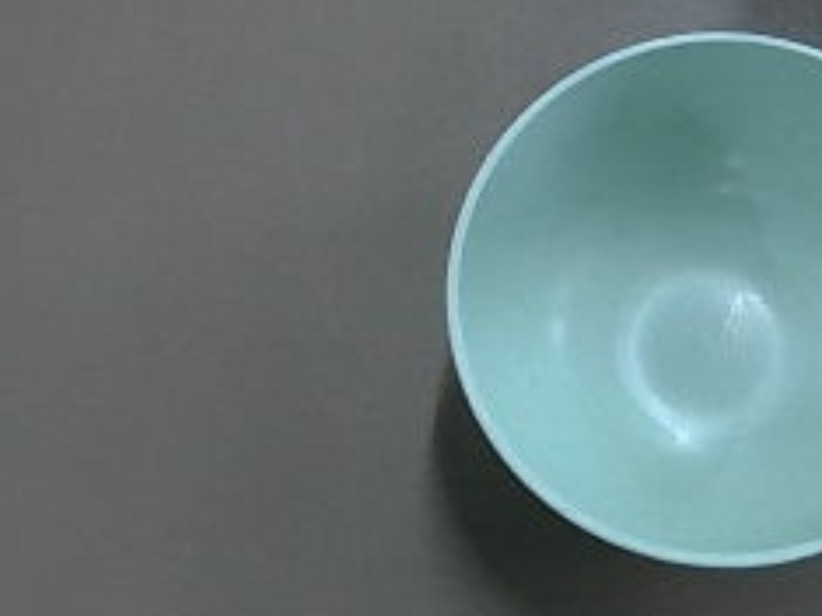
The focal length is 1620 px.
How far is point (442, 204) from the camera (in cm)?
46.2
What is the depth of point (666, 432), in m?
0.431
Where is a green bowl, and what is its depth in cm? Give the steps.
Position in the image: (725, 260)
Endpoints: (725, 36), (725, 565)
Span in pixels = 565 - 36 = 529 px
Physical span ~ 13.3 cm
Distance = focal length * physical span / span in pixels = 1620 * 13.3 / 529 = 40.7 cm
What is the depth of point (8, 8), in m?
0.483
